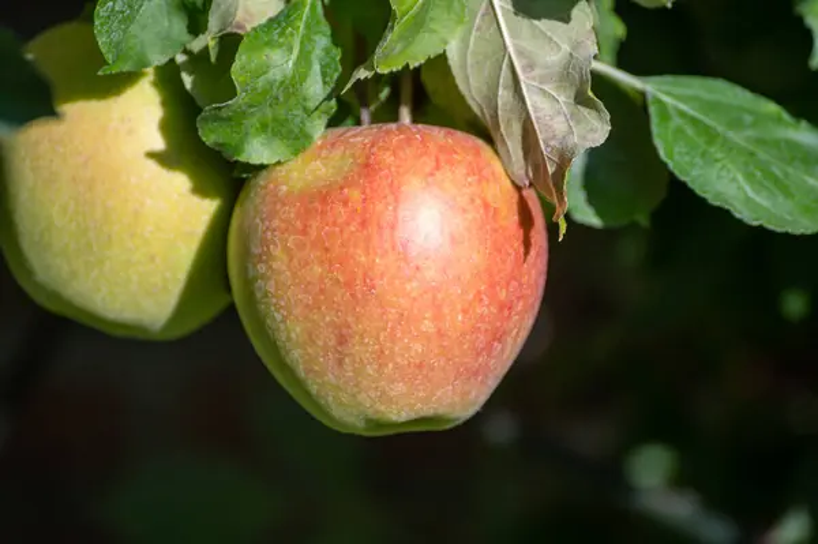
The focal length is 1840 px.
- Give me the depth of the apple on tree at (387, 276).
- Measured from the camera, the apple on tree at (387, 276) is 41.8 centimeters away.
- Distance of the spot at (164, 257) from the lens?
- The depth of the spot at (164, 257) is 45.9 centimeters.
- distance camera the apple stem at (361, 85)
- From where the picture was taken, the apple stem at (361, 85) is about 45.0 centimeters away.
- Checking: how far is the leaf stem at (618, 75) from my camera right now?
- The distance from the camera to the leaf stem at (618, 75) is 46.7 centimeters.
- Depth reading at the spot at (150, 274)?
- The scene depth at the spot at (150, 274) is 46.2 centimeters.
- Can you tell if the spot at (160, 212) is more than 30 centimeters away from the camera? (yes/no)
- Yes.
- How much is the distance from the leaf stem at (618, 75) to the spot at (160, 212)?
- The spot at (160, 212) lies at a distance from the leaf stem at (618, 75) of about 12.1 centimeters.
